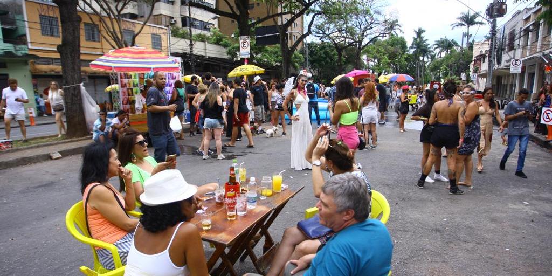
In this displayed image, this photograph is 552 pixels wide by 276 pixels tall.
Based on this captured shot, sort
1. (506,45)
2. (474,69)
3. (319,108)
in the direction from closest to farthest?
(319,108)
(506,45)
(474,69)

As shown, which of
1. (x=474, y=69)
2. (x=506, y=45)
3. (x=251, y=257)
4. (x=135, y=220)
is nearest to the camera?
(x=135, y=220)

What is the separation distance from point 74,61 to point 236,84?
4405 mm

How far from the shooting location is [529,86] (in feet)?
91.3

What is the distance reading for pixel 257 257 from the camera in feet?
11.2

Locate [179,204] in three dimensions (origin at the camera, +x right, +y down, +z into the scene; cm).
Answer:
(-57, 40, 194)

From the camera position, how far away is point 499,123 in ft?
21.4

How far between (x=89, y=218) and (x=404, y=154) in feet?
23.3

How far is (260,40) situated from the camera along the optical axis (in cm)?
1708

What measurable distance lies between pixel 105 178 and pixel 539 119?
13.0m

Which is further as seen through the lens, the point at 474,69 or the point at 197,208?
the point at 474,69

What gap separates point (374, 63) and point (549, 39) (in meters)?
31.8

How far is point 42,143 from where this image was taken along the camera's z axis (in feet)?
28.0

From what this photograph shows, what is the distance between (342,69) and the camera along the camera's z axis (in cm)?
4191

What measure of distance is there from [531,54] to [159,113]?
2949 centimetres

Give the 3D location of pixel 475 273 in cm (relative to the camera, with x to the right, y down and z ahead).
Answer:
(186, 126, 304)

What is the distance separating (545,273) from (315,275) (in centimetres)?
271

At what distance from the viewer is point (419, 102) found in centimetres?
2192

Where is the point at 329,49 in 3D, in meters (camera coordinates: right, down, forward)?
(6.48, -10.76, 39.88)

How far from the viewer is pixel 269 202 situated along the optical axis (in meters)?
2.93

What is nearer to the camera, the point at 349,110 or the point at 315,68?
the point at 349,110

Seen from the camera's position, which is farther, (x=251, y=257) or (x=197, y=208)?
(x=251, y=257)

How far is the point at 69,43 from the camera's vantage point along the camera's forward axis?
8.67 meters
